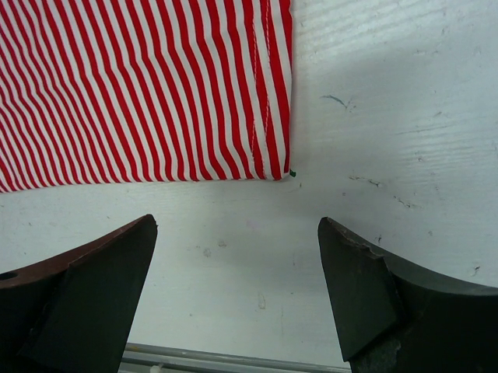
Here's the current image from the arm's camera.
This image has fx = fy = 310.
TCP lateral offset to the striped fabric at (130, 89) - 6.8 centimetres left.
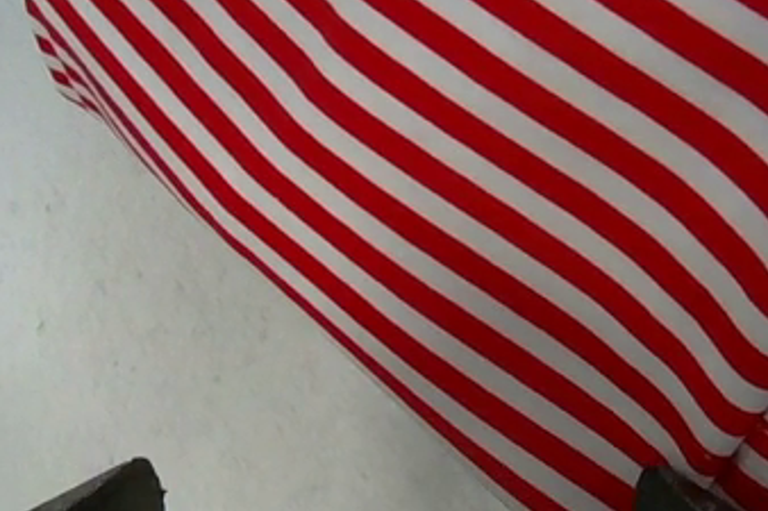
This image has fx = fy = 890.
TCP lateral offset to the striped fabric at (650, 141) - 3.8 centimetres right.
